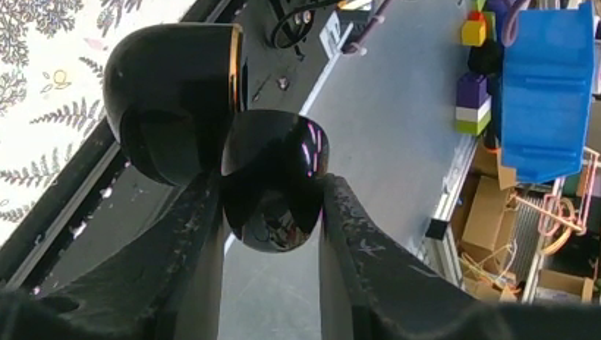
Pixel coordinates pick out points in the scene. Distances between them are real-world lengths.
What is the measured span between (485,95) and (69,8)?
27.77 inches

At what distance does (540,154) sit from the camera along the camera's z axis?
3.084 feet

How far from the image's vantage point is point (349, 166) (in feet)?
2.067

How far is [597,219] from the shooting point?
3.880m

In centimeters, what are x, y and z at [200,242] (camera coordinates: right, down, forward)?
(-1.6, 1.1, 10.1)

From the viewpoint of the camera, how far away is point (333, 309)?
0.346ft

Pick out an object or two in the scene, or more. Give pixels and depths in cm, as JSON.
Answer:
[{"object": "hinged-open charging case", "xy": [175, 94], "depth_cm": 14.3}]

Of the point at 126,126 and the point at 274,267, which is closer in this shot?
the point at 126,126

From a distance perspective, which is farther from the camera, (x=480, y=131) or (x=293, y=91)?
(x=480, y=131)

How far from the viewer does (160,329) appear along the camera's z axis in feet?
0.226

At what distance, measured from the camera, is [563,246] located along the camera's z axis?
391.6 cm

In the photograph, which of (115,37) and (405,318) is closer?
(405,318)

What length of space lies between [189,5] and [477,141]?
2.401 ft

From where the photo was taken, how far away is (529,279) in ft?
12.700

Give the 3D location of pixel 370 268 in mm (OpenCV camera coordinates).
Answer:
(10, 14, 91)

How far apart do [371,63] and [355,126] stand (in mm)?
67

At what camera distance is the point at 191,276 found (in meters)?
0.089

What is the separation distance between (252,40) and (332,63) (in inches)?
4.86
